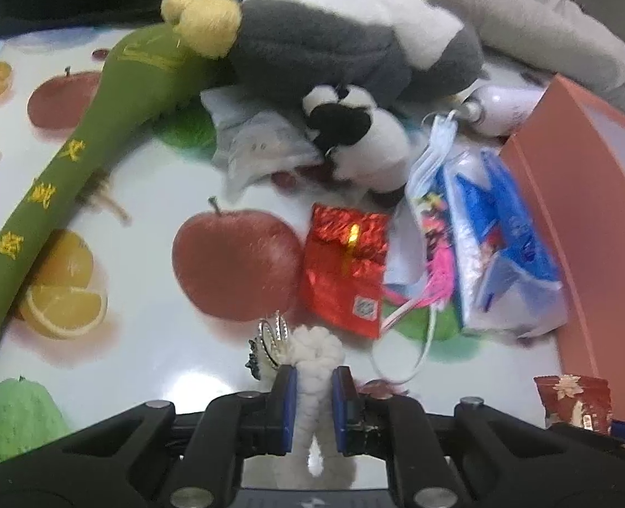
pixel [303, 254] distance to camera - 10 in
pixel [211, 270] distance to camera - 10 in
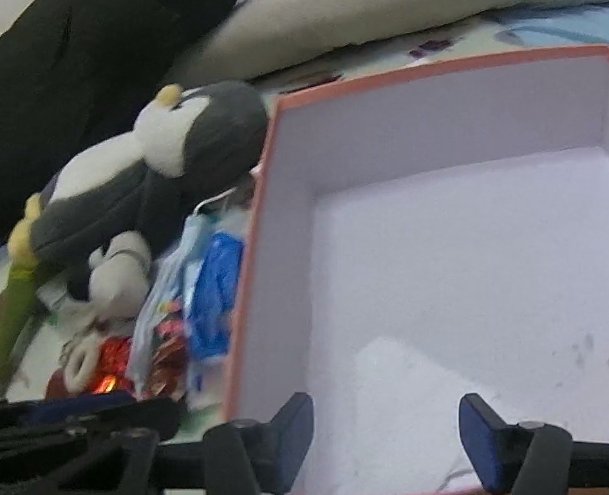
pixel [418, 191] distance to camera - 18 in
pixel [460, 271] distance to camera - 15 in
